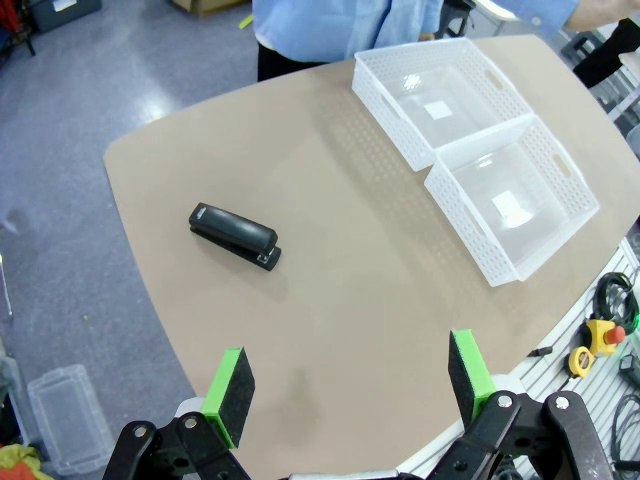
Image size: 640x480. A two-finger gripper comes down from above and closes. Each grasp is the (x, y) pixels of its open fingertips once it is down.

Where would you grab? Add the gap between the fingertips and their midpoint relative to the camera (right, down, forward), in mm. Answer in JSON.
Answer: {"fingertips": [[219, 259], [246, 209]], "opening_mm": 73, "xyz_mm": [-107, -14, 432]}

